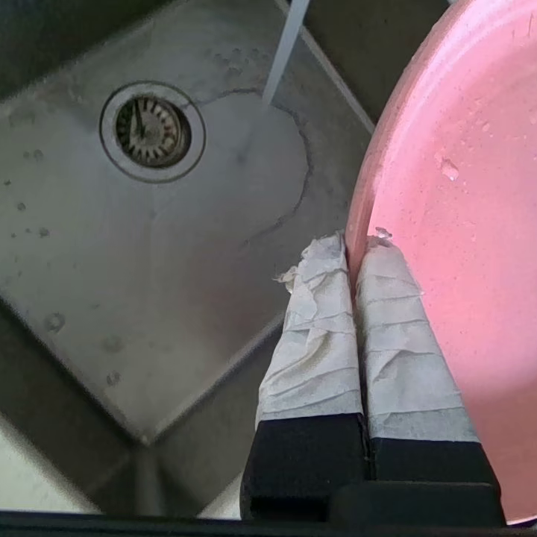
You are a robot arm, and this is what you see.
Q: If a hook dragged the drain strainer horizontally until it lined up with the picture's centre, would it move right or left?
A: right
Q: If the camera pans right, does the drain strainer leave the frame later or earlier than whatever is at the centre right now?
A: earlier
